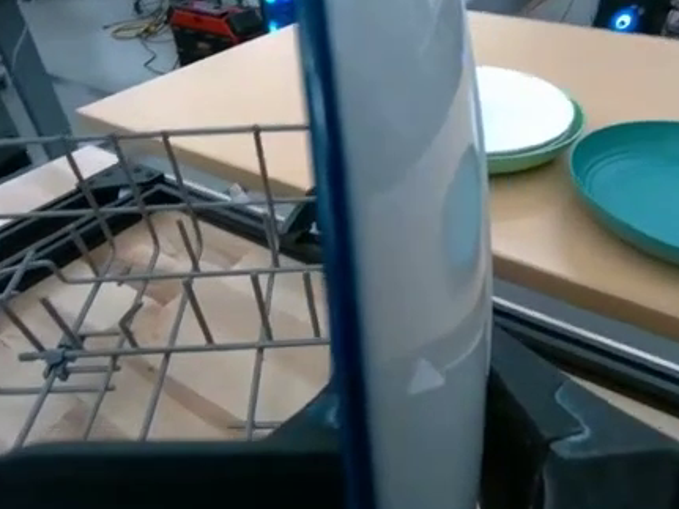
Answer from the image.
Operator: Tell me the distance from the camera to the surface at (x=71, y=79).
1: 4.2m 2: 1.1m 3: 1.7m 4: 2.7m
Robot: 4: 2.7m
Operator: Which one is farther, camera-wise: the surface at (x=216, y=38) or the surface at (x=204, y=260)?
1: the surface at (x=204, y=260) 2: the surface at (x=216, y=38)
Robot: 2: the surface at (x=216, y=38)
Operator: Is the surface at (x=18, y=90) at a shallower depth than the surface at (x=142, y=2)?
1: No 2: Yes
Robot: 2: Yes
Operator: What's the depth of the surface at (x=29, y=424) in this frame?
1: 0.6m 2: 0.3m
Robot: 2: 0.3m
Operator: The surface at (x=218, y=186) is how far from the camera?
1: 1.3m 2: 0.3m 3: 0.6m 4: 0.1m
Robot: 3: 0.6m
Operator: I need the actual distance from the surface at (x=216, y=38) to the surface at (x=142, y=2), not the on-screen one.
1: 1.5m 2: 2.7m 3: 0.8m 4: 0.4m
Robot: 1: 1.5m
